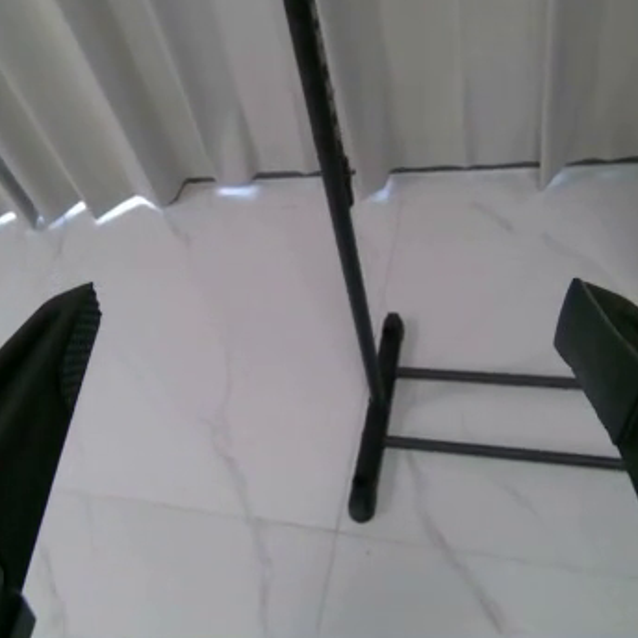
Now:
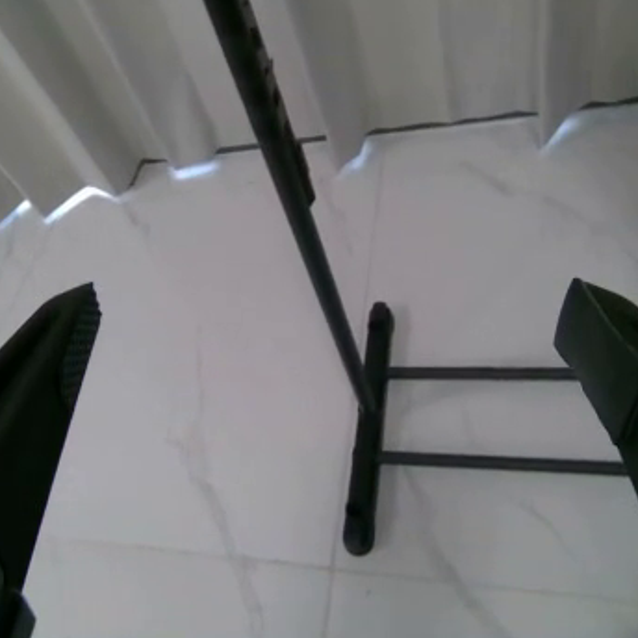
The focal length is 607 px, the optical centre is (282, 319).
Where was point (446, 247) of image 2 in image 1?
[454, 271]
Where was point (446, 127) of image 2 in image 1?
[461, 170]
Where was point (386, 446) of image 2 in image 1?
[391, 432]
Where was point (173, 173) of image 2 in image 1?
[216, 191]
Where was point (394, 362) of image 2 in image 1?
[402, 363]
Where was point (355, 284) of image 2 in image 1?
[373, 294]
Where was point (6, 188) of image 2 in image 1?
[64, 191]
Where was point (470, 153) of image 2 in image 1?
[481, 194]
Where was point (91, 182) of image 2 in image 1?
[140, 193]
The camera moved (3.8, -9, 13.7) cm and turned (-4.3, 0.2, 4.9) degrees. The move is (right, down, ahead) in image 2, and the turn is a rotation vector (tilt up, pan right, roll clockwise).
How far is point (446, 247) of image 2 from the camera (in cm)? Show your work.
Same point in image 1: (454, 271)
Lens distortion: small
Corrected for the turn = (454, 271) rotated by (4.3, -0.2, -4.9) degrees = (447, 210)
Shift in y = 210 - 247 = -37 px
Pixels from centre = 210 - 319 = -109 px
Depth = (focal length * move down - pixels from centre * move ahead) / shift = (607 * (-9) - (-109) * 13.7) / (-37) = (-5463 - (-1493.3)) / (-37) = -3969.7 / (-37) = 107.3 cm
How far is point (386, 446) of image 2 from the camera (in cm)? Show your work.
Same point in image 1: (391, 432)
Lens distortion: small
Corrected for the turn = (391, 432) rotated by (4.3, -0.2, -4.9) degrees = (395, 376)
Shift in y = 376 - 446 = -70 px
Pixels from centre = 376 - 319 = 57 px
Depth = (focal length * move down - pixels from centre * move ahead) / shift = (607 * (-9) - 57 * 13.7) / (-70) = (-5463 - 780.9) / (-70) = -6243.9 / (-70) = 89.2 cm
